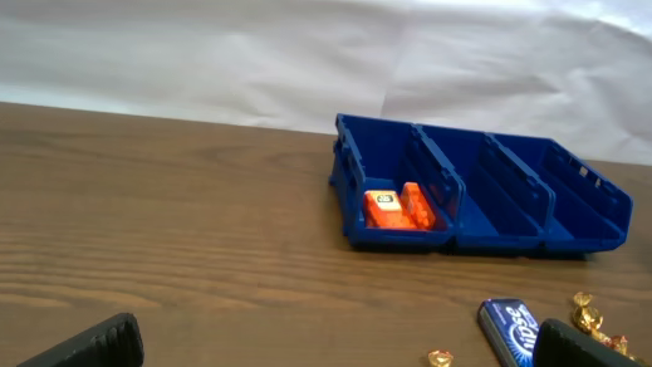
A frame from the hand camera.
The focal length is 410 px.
Is the point at <290, 366> or the tray @ <527, 236> the nearer one? Tell me briefly.
Answer: Looks like the point at <290, 366>.
Check which of the point at <638, 238> and the point at <575, 248> is farther from the camera. Tell me briefly.
Answer: The point at <638, 238> is deeper.
Please give distance of the point at <575, 248> from the tray @ <527, 236>. (in cm) Roughly is fine. Tell me briefly.
Answer: Somewhere around 7 centimetres.
Between the white backdrop @ <187, 40> and the point at <290, 366>, how far is it (cm)? Roughly is fine. Tell me briefly.
Answer: Approximately 44 centimetres.
Compute the depth of the white backdrop @ <187, 40> in camera coordinates. (in cm) Roughly is fine. Tell me briefly.
Answer: Approximately 54 centimetres.
How far off is the point at <638, 238> from the point at <371, 181> (cm)? Roughly is fine. Tell me briefly.
Answer: Somewhere around 35 centimetres.
I want to know how far the point at <131, 355> is from the camera. (in cm) Roughly is fine. Tell me briefly.
Answer: That's 10 centimetres.
Find the depth of the point at <343, 269>. (in cm) Roughly is fine. Tell me briefly.
Answer: The camera is 37 centimetres from the point at <343, 269>.
